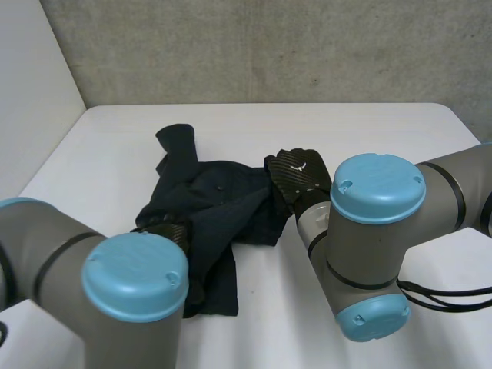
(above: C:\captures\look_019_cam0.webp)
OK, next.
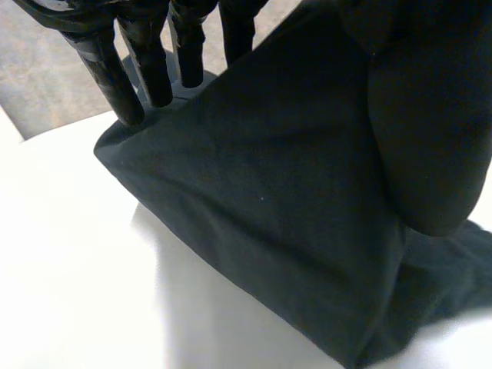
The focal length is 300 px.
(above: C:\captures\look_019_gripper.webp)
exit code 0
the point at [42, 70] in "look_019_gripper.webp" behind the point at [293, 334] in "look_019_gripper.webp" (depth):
42.3 centimeters.
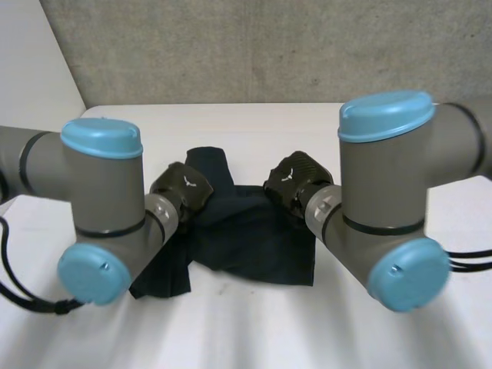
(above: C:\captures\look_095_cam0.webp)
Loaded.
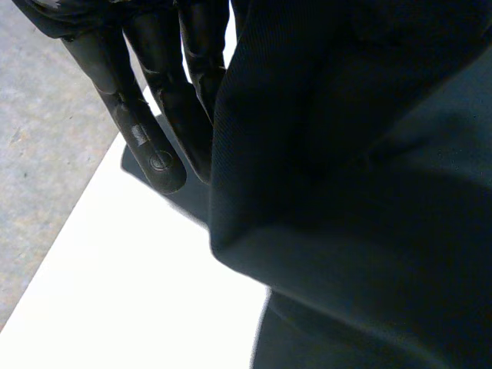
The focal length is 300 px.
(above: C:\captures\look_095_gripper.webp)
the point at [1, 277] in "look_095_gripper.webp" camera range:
54.2 centimeters.
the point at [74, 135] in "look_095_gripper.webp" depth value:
57.6 centimeters.
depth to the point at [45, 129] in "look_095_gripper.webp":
54.5 centimeters.
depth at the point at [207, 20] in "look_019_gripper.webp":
68.7 centimeters.
